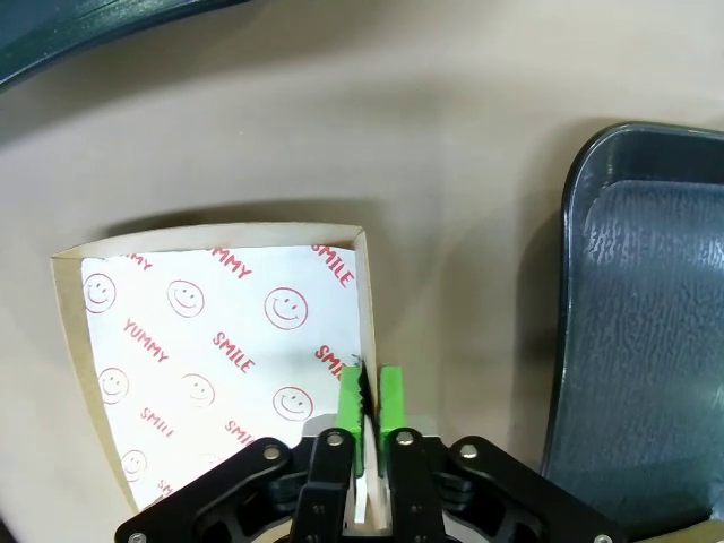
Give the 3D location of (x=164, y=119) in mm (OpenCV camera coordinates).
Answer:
(-82, -67, 147)

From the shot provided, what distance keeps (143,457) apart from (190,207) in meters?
0.125

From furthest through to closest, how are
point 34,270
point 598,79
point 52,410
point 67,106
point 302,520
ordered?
point 52,410
point 34,270
point 67,106
point 598,79
point 302,520

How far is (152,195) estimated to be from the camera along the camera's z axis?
155 mm

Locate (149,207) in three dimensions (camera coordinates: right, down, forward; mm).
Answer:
(-90, -31, 156)

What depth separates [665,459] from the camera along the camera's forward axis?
0.508 feet

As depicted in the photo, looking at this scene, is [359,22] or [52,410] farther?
[52,410]

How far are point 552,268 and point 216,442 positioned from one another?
166 mm

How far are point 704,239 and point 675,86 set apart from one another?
0.066 meters

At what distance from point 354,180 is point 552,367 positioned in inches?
4.27

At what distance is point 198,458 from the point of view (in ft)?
0.579

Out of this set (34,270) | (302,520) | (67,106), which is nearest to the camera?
(302,520)

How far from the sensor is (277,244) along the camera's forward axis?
5.83 inches

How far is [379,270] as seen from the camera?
0.501ft

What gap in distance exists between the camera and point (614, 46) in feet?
0.400

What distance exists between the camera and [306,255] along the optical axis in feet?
0.489

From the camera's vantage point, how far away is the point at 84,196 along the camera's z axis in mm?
158

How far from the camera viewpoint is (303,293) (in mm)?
153

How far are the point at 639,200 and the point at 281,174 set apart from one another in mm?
139

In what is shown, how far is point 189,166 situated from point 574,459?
0.210 m

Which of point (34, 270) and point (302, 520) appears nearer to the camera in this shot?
point (302, 520)

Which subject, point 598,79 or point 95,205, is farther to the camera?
point 95,205

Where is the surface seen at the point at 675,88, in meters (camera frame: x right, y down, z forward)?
(0.131, -0.080, 0.122)
